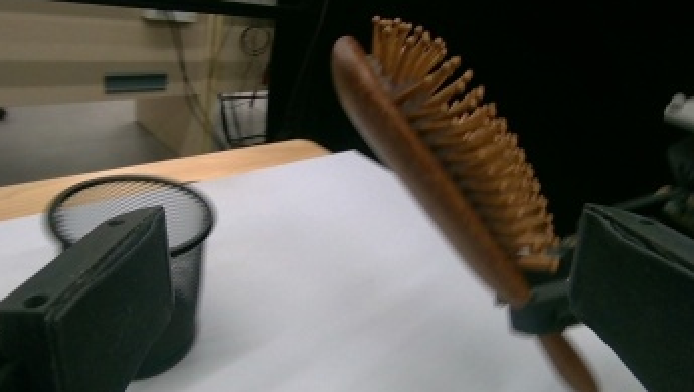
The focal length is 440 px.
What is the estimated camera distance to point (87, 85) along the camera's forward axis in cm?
131.5

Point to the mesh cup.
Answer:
(188, 288)

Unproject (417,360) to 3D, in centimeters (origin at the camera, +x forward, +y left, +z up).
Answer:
(32.7, -5.2, -12.3)

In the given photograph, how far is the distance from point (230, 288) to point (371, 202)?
0.230 meters

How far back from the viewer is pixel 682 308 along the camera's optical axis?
0.231 feet

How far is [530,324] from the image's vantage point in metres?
0.214

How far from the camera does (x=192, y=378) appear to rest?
0.882ft

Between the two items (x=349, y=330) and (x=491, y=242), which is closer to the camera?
(x=491, y=242)

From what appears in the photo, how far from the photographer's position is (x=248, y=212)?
453mm

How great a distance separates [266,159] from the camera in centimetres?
60.4

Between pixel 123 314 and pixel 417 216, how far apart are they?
1.542 feet

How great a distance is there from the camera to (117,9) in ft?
4.125

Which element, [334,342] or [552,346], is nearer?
[552,346]

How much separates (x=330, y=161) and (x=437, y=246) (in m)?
0.209

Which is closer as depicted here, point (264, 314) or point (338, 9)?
point (264, 314)

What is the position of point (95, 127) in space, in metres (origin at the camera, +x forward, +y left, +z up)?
(1.847, 1.102, 0.300)

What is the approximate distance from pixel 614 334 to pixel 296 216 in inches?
15.56

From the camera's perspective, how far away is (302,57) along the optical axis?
4.765ft
